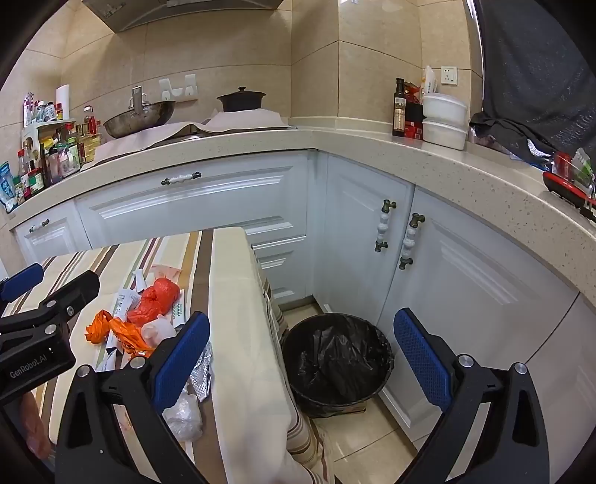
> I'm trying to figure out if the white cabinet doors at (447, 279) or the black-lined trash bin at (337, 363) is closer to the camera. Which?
The white cabinet doors.
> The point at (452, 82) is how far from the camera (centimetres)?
58.3 centimeters.
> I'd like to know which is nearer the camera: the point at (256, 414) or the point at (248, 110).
The point at (256, 414).
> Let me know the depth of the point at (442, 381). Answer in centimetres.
6.0 centimeters.
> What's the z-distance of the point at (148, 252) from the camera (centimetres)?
44.8 centimeters.
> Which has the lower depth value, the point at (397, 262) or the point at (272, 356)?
The point at (272, 356).
